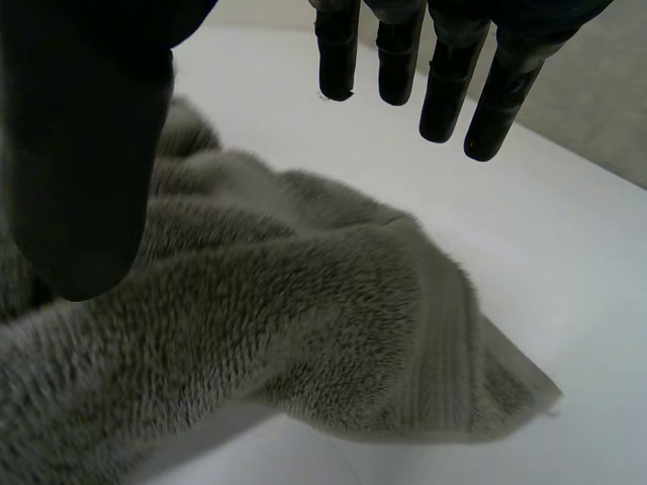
Input: The spot at 232,124 — depth? Roughly is fine. Answer in a sentence.
Output: From where the picture was taken, the spot at 232,124 is about 0.44 m away.
Input: The spot at 501,210 — depth? Roughly is fine. Answer in a sentence.
Output: From where the picture was taken, the spot at 501,210 is about 0.41 m away.
Input: The spot at 622,226 — depth? Roughly is fine. Answer in a sentence.
Output: From where the picture was taken, the spot at 622,226 is about 0.42 m away.
Input: The spot at 307,136 — depth? Roughly is fine. Answer in a sentence.
Output: From where the picture was taken, the spot at 307,136 is about 0.44 m away.
